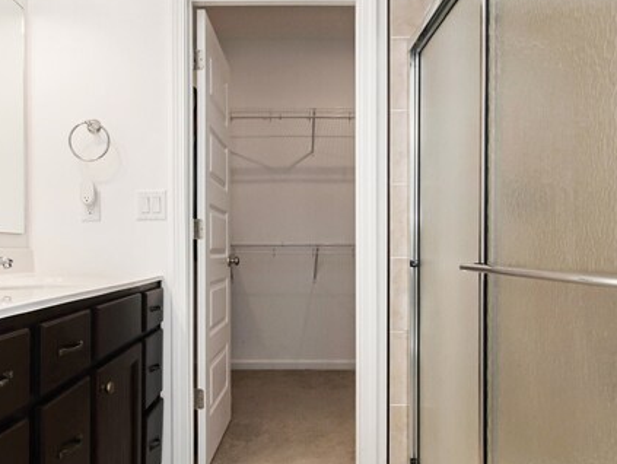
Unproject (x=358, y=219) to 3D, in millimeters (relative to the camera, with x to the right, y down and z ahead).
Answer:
(187, -44, 1918)

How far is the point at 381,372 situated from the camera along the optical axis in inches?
74.1

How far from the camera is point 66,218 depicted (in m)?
1.86

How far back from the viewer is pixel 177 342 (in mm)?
1841

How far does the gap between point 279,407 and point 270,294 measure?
1.18 m

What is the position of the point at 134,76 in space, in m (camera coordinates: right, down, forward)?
(-0.68, -0.60, 1.89)

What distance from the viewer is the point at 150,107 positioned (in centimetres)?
188

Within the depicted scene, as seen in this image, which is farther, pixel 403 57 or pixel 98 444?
pixel 403 57

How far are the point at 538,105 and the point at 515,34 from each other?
0.20 meters

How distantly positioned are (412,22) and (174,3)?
35.8 inches

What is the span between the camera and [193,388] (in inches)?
75.2

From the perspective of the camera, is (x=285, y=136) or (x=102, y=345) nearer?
(x=102, y=345)

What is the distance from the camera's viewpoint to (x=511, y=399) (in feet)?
3.50

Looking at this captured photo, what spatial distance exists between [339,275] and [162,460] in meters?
2.35

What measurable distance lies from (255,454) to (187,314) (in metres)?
0.80

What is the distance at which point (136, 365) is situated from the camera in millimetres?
1486

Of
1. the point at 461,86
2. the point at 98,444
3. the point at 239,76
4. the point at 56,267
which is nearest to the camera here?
the point at 98,444

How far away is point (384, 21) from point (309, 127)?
2010 millimetres

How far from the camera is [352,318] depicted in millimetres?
3932

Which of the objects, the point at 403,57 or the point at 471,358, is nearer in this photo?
the point at 471,358

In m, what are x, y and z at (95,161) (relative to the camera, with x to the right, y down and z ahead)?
(-0.83, -0.27, 1.86)

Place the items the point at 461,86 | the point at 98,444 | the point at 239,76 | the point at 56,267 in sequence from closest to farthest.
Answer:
the point at 98,444 → the point at 461,86 → the point at 56,267 → the point at 239,76

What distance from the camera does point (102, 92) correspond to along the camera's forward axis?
1880 mm
